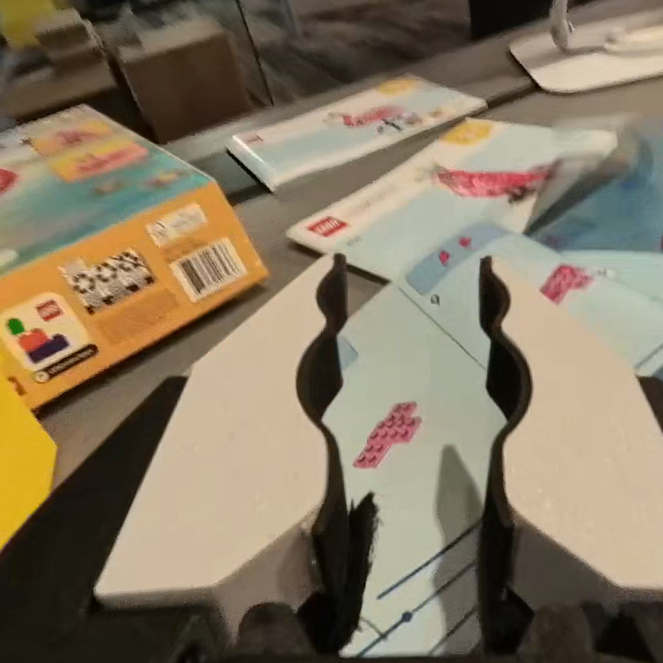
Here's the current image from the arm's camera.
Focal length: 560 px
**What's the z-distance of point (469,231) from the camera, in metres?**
The camera is 0.264 metres from point (469,231).

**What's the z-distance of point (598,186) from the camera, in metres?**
The camera is 0.315 metres from point (598,186).

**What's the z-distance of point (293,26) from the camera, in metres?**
The camera is 3.777 metres from point (293,26).

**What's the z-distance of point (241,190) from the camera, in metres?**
The camera is 0.440 metres from point (241,190).

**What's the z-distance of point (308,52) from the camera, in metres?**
The camera is 3.417 metres from point (308,52).

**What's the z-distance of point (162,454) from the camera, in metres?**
The camera is 0.084 metres from point (162,454).

